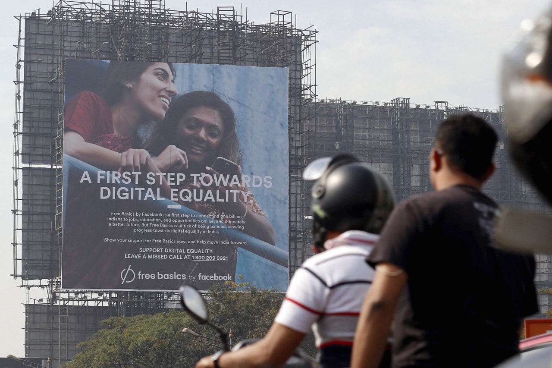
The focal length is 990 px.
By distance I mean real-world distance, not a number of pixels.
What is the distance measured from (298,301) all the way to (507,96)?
1.20m

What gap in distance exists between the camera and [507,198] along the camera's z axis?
71.6 meters

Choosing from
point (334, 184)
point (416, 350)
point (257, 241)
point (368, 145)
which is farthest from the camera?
point (368, 145)

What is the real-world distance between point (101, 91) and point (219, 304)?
12433 mm

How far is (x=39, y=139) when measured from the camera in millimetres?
56188

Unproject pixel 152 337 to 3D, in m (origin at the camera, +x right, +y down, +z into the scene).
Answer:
(-5.42, 6.71, 43.31)

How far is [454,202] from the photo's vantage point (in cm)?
235

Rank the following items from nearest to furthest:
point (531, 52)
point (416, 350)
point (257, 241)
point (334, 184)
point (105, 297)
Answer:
point (531, 52) < point (416, 350) < point (334, 184) < point (257, 241) < point (105, 297)

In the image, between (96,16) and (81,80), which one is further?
(96,16)

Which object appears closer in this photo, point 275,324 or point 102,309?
point 275,324

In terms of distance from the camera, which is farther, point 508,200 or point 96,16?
point 508,200

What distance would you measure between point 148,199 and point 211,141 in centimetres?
399

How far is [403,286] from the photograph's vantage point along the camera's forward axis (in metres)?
2.30

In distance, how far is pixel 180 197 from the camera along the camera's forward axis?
46.6m

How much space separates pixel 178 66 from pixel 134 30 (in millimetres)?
10418

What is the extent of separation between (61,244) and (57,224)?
810 cm

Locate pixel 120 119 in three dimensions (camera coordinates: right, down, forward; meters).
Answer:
(-7.39, -3.07, 47.09)

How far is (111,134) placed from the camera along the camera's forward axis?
4666 cm

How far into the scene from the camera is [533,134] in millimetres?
1348

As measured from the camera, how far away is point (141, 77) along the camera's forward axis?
47.6 meters

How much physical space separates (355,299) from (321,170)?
569 millimetres

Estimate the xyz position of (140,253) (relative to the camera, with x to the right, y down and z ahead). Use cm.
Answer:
(-618, 318, 4516)

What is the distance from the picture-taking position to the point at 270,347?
2.45 meters
